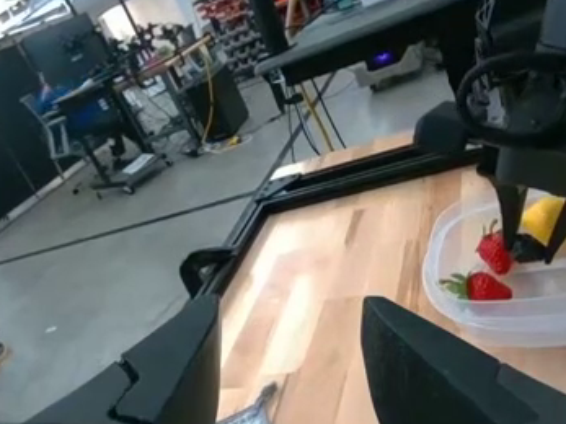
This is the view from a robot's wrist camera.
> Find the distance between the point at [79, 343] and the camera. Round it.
Approx. 106 in.
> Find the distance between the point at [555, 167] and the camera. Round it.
Approx. 14 in.
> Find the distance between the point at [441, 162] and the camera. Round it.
Approx. 32 in.
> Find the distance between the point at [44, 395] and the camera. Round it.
Approx. 93 in.
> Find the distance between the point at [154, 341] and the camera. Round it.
Approx. 3 in.
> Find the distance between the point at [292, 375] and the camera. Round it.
Approx. 21 in.
